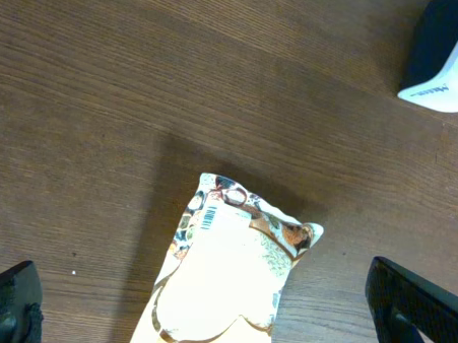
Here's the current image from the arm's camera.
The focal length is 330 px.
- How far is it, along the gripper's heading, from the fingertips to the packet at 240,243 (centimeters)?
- Estimated 17.1 cm.
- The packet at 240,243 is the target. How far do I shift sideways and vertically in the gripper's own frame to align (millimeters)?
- It's 32 mm right and 132 mm down.
